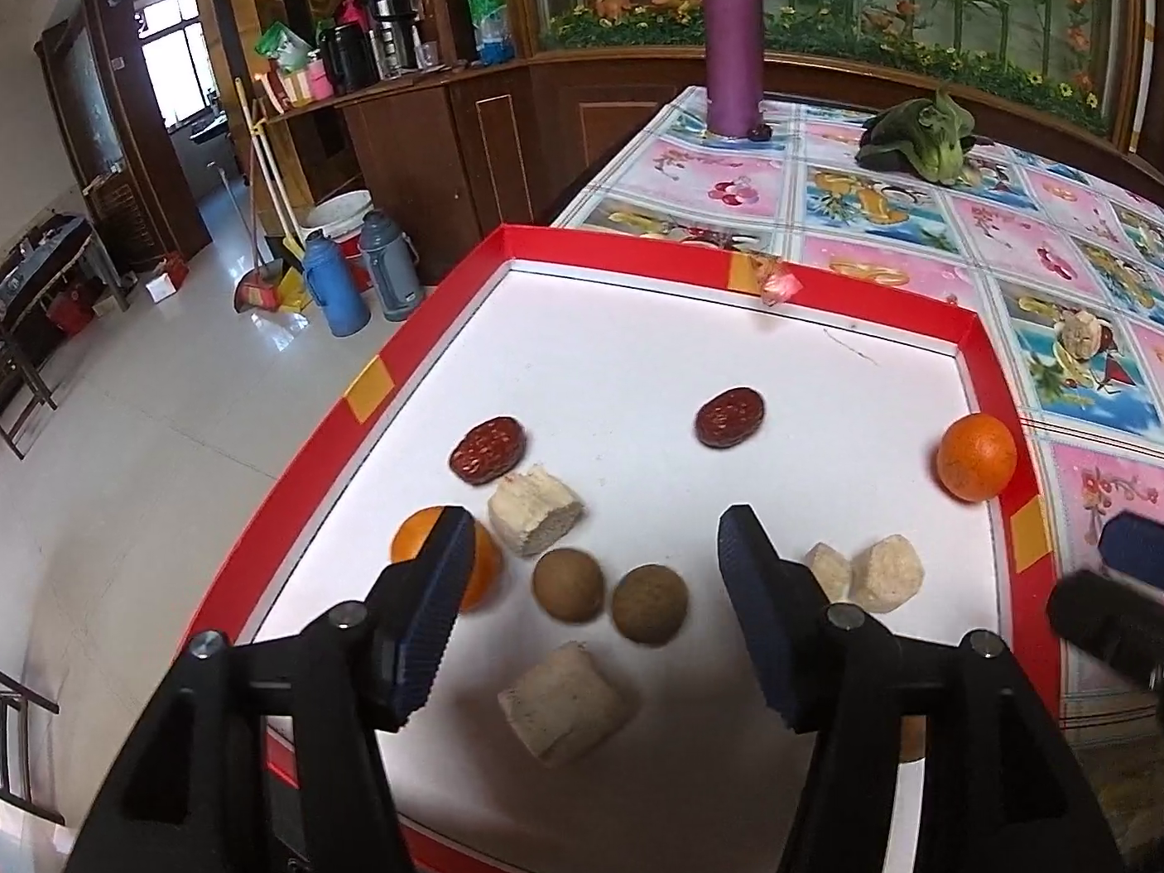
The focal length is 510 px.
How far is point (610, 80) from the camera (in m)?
1.194
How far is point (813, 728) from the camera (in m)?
0.060
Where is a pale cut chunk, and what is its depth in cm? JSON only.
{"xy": [534, 510], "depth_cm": 14.9}
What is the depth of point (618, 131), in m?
1.299
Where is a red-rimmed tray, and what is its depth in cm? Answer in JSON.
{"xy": [998, 374], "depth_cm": 17.6}
